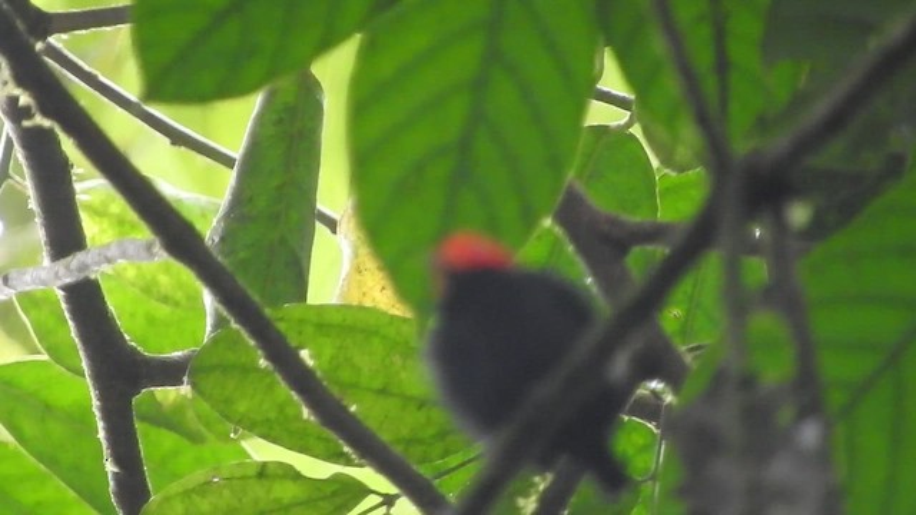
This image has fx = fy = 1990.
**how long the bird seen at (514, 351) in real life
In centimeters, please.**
It's about 8.3 centimetres long.

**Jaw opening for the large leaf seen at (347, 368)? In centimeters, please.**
I'd put it at 5.0 centimetres.

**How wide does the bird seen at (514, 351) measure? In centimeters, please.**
4.8 centimetres

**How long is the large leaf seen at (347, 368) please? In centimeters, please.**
Best guess, 9.4 centimetres.

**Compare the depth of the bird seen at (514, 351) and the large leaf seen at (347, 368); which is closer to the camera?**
The bird is nearer the lens.

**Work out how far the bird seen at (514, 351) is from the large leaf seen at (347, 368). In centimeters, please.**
Somewhere around 14.2 centimetres.

